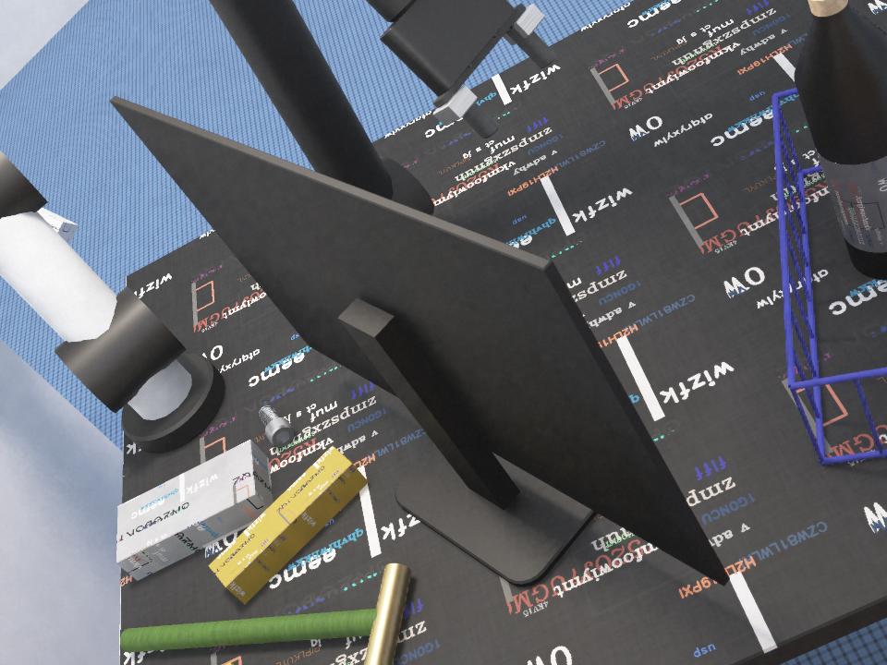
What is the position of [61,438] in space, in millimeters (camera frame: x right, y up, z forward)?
(-605, -168, 1865)

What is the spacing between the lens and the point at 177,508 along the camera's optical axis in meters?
1.326

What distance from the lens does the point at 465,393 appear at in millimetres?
1027

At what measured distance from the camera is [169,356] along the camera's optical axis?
141.7cm

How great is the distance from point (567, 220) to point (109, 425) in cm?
156.1

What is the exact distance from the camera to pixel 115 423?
263.7cm

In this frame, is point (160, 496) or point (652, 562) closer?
point (652, 562)

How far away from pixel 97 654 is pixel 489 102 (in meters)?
0.959

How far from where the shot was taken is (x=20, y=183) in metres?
1.331

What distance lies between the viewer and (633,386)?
1.198 metres

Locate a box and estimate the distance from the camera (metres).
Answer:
(288, 525), 1.235 metres

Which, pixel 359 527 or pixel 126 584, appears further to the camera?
pixel 126 584

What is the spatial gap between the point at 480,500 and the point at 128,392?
18.94 inches

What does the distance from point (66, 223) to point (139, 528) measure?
0.580 metres

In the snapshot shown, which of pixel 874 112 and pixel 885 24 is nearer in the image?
pixel 874 112

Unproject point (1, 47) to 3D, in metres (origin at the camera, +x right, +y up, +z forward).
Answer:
(-1.609, 1.038, 4.286)

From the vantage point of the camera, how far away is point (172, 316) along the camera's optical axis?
1.664 metres

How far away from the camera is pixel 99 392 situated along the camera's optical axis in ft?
4.523
